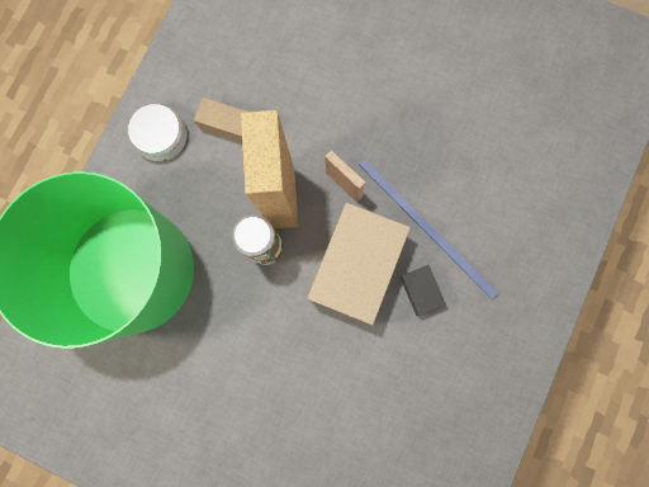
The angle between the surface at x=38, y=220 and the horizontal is 87°.
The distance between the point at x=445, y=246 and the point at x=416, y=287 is 0.08 metres.
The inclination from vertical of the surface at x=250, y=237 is 90°.
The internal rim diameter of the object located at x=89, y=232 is 0.21 metres.
